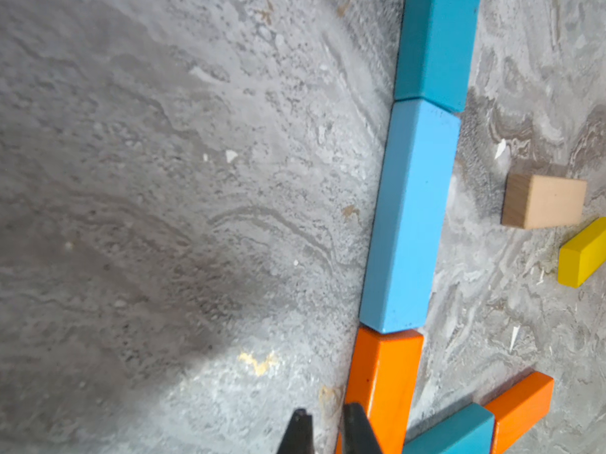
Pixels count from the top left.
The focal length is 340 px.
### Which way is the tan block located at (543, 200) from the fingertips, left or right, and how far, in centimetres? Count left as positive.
-12.9

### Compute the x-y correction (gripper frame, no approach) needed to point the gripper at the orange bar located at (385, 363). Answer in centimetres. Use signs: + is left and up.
[-2.3, -2.0]

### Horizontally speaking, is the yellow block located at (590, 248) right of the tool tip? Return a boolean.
true

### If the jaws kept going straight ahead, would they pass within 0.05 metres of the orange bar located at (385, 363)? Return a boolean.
true

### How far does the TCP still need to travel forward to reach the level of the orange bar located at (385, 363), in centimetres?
3.7

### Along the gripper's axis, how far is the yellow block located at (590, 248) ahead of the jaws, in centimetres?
16.8

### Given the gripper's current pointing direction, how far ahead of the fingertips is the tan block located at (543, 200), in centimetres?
12.5

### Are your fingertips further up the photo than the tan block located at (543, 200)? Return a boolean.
false

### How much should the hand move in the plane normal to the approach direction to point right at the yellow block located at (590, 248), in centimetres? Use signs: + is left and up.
[-20.7, -4.6]

